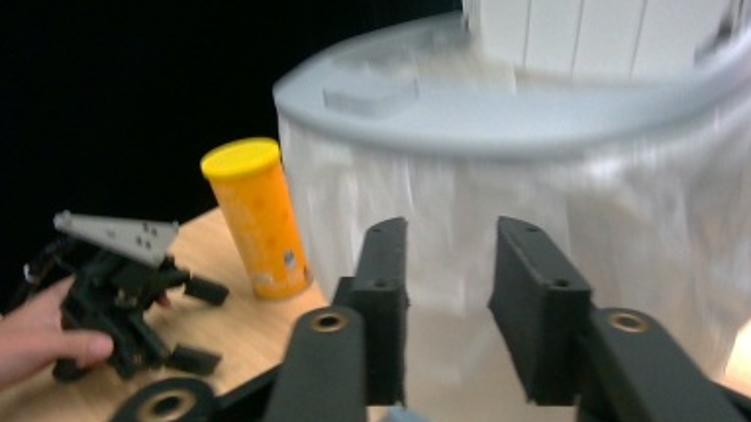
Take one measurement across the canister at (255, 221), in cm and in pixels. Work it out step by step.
True span ~ 16.1 cm
Endpoints: (236, 142), (274, 299)
Apparent span = sqrt((274 - 236)**2 + (299 - 142)**2) = 162 px
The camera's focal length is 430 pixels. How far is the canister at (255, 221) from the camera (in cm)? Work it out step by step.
Depth = focal length * true span / apparent span = 430 * 16.1 / 162 = 42.7 cm
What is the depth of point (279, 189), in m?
0.397
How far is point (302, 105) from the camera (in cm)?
15.9
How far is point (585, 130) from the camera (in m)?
0.111
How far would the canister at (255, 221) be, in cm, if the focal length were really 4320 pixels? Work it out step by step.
Depth = focal length * true span / apparent span = 4320 * 16.1 / 162 = 429.3 cm
